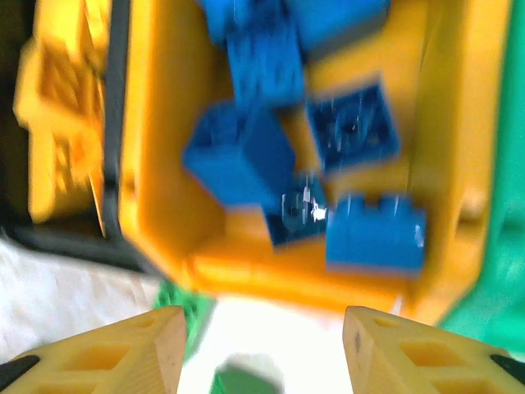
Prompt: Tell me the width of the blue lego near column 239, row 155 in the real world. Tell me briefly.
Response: Around 4.9 cm, I'd say.

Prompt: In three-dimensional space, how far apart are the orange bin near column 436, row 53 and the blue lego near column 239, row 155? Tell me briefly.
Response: About 8.5 cm, straight-line.

